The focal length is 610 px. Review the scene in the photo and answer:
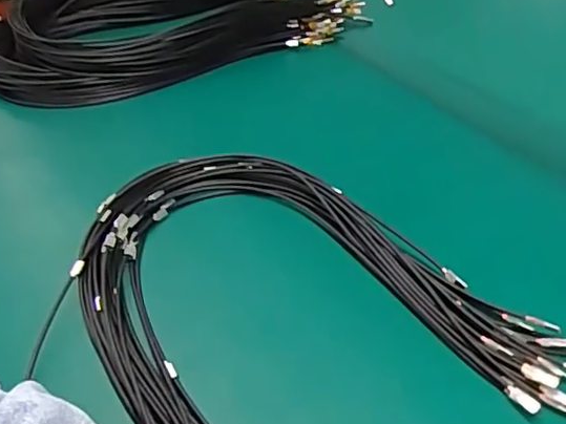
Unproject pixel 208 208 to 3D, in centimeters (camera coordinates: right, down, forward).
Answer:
(-7.5, -0.4, 61.5)

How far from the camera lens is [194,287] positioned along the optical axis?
1.937 feet

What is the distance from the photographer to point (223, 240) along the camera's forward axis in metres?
0.600

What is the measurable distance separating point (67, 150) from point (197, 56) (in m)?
0.221

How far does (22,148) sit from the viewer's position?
72.4 cm

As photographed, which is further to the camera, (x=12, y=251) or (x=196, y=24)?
(x=196, y=24)

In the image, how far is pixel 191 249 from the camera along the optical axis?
601mm

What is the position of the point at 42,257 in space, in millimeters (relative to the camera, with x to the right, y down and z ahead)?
(-232, 44, 595)

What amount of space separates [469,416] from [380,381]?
0.074 m

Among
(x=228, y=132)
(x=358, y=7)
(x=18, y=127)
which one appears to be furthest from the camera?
(x=358, y=7)

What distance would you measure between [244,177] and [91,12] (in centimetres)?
47.2

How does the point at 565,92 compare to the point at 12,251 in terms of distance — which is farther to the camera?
the point at 565,92

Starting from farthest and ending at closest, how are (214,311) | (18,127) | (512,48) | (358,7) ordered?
(512,48) → (358,7) → (18,127) → (214,311)

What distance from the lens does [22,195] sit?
0.652 meters

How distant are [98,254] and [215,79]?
0.376m

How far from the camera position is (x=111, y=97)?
2.578ft

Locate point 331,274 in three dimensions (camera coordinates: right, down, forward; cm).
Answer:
(4.3, 5.6, 55.1)

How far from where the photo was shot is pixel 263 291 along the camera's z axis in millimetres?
577

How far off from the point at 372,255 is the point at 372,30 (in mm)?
506

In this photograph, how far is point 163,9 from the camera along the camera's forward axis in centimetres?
95.1

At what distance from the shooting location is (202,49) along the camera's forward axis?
0.831m

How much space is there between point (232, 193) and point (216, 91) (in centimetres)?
26.5

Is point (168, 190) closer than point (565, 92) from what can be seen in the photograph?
Yes
